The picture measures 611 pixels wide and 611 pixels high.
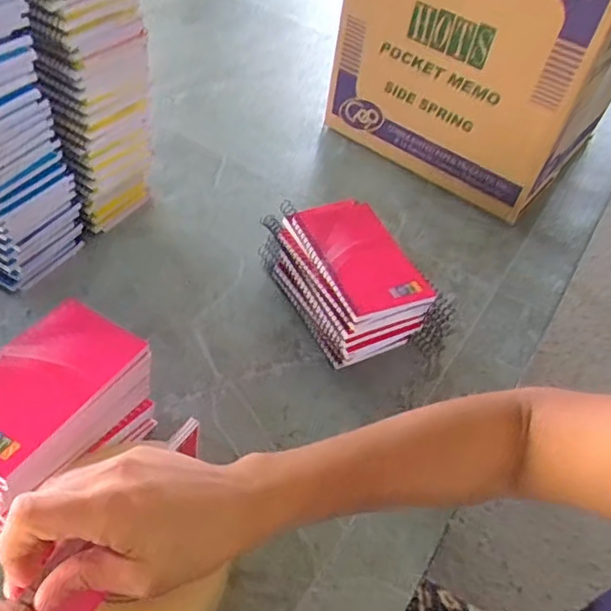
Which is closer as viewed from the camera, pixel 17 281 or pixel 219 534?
pixel 219 534

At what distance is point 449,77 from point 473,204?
15.7 cm

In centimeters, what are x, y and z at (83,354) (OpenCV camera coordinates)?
(-16.0, 3.6, 42.1)

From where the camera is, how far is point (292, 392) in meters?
0.514

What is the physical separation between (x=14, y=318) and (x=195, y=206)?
0.243 metres

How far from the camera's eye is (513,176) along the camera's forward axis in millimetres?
698

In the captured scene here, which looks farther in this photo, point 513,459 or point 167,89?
point 167,89

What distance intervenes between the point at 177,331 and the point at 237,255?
0.119 meters

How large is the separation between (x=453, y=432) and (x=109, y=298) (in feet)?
1.205

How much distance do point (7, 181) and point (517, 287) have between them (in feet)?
1.723

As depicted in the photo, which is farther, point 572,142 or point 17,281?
point 572,142

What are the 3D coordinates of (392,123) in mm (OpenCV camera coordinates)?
(112, -236, 752)

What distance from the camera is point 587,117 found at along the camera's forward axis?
799 millimetres

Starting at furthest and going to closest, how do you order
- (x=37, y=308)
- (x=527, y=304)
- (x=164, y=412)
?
(x=527, y=304) > (x=37, y=308) > (x=164, y=412)

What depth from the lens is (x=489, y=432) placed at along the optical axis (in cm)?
36.9

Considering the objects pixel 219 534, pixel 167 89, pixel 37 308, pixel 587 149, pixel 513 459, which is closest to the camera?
pixel 219 534

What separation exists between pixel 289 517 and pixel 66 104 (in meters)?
0.418

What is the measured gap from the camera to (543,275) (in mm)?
670

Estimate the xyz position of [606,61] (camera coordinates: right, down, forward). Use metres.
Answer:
(0.341, -0.277, 0.660)

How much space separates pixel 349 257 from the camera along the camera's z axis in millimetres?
510

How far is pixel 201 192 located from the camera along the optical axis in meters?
0.708

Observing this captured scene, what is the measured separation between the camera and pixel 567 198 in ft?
2.618

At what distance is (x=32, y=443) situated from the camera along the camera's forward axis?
0.375 metres
